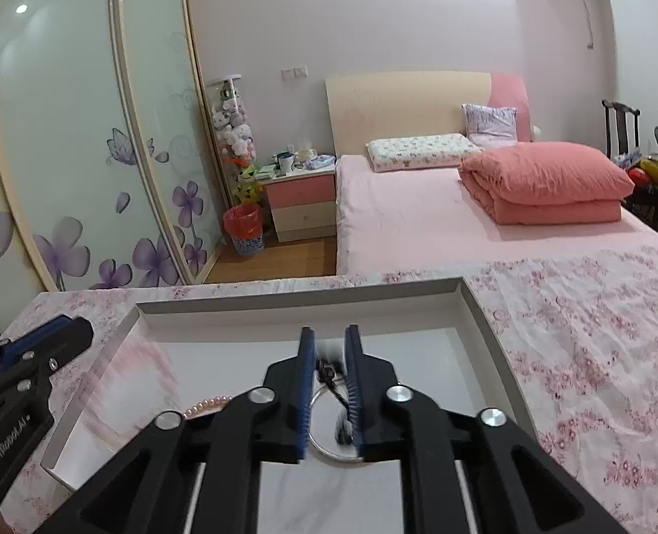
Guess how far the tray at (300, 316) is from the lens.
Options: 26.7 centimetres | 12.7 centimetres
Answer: 26.7 centimetres
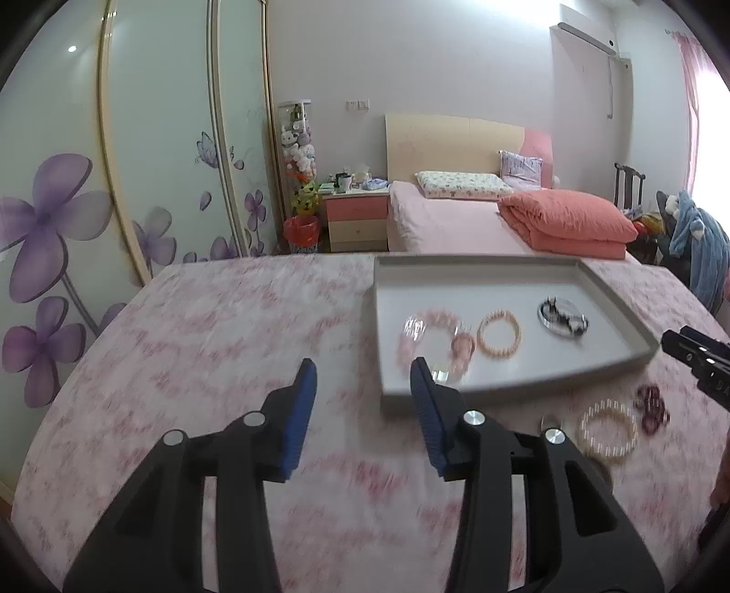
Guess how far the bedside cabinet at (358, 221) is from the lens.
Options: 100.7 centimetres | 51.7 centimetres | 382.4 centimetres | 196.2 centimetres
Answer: 196.2 centimetres
